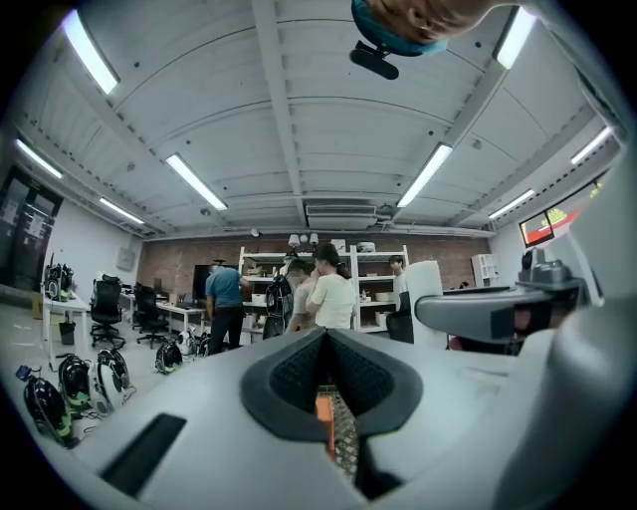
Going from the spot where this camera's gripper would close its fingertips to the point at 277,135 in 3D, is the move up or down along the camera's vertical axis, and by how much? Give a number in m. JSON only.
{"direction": "up", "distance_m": 1.391}

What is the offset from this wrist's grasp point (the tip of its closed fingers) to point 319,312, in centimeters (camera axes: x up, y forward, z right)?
(-38.0, 91.4, -0.3)

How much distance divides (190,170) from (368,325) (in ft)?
11.312

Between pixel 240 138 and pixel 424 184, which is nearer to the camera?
pixel 240 138

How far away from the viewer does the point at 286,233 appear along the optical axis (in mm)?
3294

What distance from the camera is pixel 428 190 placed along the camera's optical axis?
2222mm

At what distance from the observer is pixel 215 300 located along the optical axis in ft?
5.890

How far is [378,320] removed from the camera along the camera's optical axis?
7.504 ft

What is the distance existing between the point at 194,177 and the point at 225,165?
0.505 metres

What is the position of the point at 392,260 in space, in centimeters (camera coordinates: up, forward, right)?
(-15.0, 240.3, 125.1)

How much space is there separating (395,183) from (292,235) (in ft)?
6.452

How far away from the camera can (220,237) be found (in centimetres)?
327.6

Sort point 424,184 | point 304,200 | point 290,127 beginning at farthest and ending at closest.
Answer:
1. point 304,200
2. point 424,184
3. point 290,127

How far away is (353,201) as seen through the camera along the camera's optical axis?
2661mm

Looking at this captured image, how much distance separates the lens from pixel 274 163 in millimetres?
1842

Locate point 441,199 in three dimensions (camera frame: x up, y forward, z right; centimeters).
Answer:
(103.2, 239.7, 241.8)

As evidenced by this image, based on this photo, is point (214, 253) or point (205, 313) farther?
point (214, 253)

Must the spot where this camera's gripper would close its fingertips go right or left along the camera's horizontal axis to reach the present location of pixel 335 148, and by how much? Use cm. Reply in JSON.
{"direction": "right", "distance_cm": 19.9}

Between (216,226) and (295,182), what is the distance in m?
2.614

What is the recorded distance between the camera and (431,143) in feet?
4.507

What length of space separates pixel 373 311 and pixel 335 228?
1.822m

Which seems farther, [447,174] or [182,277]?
[182,277]

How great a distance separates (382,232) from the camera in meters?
3.095

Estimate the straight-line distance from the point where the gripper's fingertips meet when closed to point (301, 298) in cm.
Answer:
115.4

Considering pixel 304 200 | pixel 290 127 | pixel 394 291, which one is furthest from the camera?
pixel 304 200

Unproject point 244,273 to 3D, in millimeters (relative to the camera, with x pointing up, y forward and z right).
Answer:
(-391, 2512, -1347)

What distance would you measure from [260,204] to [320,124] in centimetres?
192.3
